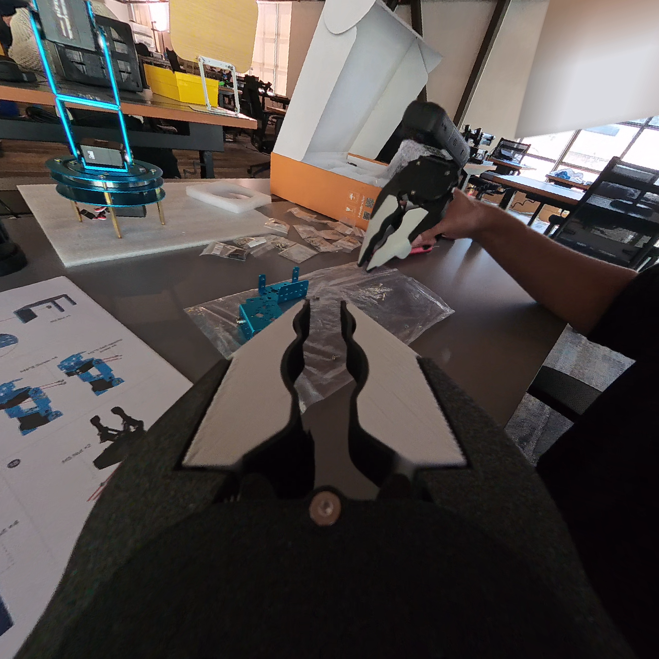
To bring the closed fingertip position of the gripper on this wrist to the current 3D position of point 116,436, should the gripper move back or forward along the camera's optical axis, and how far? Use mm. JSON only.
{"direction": "forward", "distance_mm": 31}

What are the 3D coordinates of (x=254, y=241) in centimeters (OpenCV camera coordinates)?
(-11.4, -13.4, 42.1)

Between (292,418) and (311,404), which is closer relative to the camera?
(292,418)

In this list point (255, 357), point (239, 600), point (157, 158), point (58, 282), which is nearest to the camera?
point (239, 600)

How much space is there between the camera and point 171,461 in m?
0.06

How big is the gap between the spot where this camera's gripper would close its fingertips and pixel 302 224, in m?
0.43

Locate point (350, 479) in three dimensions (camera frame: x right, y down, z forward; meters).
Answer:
(0.015, 0.104, 0.191)

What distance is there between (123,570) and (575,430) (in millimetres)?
383

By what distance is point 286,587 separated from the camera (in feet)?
0.14

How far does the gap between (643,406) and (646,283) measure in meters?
0.22

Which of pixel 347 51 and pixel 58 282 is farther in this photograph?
pixel 347 51

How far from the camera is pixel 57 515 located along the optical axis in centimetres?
14.8

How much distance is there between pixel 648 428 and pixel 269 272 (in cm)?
40.4

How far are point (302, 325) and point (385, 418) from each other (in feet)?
0.20

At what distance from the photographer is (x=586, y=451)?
253 mm

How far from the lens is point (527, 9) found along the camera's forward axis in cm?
431.9

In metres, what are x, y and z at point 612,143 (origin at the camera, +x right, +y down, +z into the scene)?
(4.371, -2.876, 4.270)

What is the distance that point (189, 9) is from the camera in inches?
37.00

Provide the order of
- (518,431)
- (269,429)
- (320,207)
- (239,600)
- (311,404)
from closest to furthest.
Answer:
(239,600)
(269,429)
(311,404)
(320,207)
(518,431)

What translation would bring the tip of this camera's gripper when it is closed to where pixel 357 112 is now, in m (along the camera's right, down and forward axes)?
(0.073, -0.542, 0.556)

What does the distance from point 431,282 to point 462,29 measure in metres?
7.16

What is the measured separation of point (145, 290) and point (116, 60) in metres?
1.46

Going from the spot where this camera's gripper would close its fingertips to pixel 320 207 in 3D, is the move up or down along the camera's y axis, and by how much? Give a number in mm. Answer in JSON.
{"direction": "up", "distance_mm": 252}

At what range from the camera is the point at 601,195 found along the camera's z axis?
168.4cm

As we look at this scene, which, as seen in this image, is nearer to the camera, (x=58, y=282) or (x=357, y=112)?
(x=58, y=282)

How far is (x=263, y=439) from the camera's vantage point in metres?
0.07

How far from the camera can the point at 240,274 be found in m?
0.36
